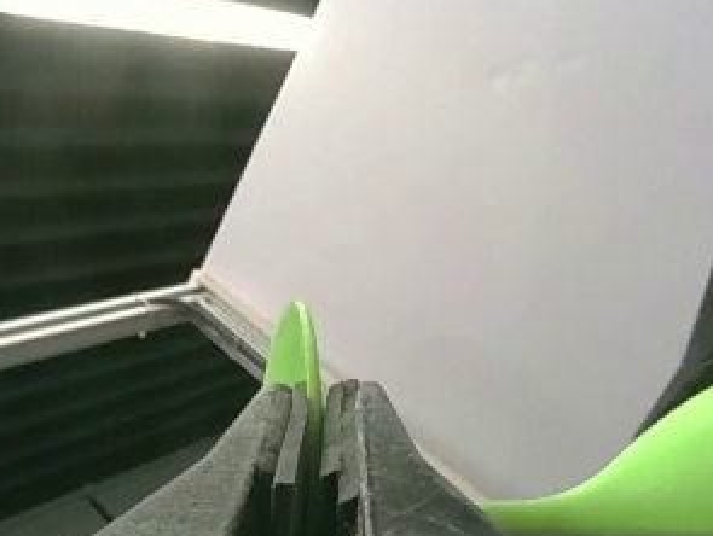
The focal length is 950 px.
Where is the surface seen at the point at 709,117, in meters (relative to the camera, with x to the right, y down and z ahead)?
(0.292, -0.125, 0.785)

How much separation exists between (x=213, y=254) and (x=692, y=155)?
1.791 ft

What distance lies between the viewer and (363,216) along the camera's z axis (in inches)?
38.55

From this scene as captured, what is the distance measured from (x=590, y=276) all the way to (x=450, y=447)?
0.234 m

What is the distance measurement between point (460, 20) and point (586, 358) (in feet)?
1.101

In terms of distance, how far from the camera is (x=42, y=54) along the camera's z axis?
8.205 feet

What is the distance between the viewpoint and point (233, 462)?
0.103m

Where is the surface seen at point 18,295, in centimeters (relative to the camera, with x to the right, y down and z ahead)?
(-104.1, 8.7, 293.5)

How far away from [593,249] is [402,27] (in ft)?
0.935

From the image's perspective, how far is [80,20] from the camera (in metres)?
2.248

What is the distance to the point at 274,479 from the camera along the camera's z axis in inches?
4.16

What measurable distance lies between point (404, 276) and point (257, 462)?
0.861 meters

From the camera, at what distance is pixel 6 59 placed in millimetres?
2426

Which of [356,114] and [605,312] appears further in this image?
[356,114]

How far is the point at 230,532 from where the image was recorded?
8.3 cm

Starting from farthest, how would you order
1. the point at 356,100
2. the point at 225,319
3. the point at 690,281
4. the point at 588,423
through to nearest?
the point at 225,319, the point at 356,100, the point at 588,423, the point at 690,281

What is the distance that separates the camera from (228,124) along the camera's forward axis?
3240 millimetres

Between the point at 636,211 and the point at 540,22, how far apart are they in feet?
0.621

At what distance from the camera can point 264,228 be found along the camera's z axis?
1053 mm

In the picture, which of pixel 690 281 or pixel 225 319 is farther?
pixel 225 319

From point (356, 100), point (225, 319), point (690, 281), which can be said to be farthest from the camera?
point (225, 319)

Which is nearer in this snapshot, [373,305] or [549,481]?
[549,481]

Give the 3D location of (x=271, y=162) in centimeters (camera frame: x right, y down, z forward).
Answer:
(-9.1, -11.3, 103.5)
